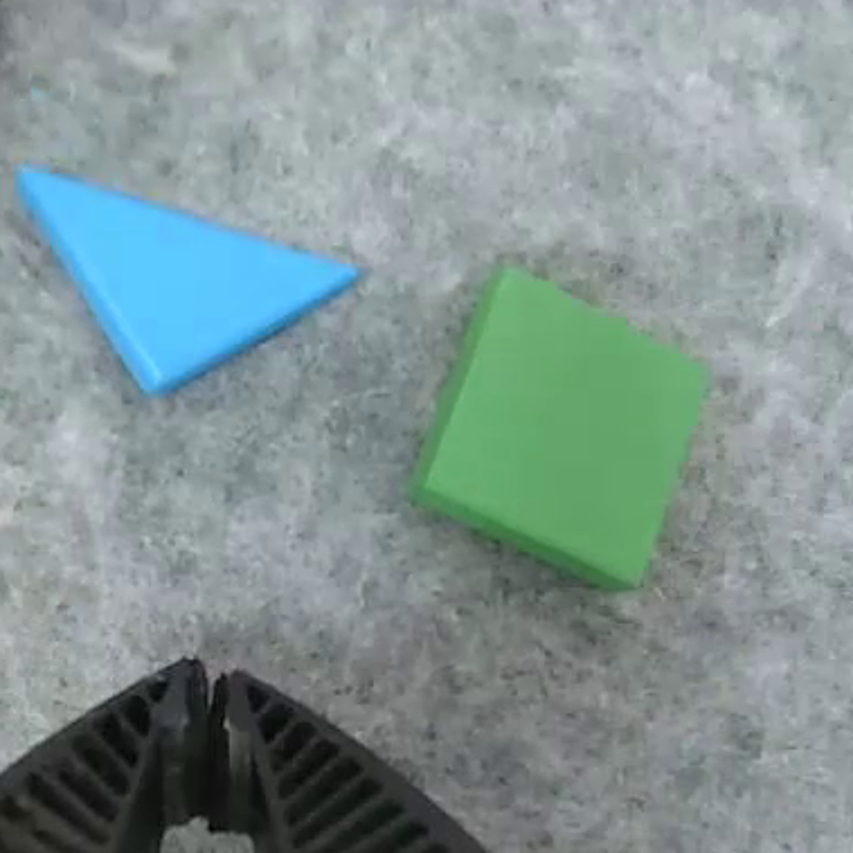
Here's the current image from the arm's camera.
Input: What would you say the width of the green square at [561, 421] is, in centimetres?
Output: That'd be about 3.6cm.
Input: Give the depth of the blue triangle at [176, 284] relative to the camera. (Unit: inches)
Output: I'd estimate 5.3in.
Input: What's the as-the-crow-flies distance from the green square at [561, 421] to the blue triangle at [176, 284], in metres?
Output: Best guess: 0.057m.
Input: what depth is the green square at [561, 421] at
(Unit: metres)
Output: Somewhere near 0.143m.
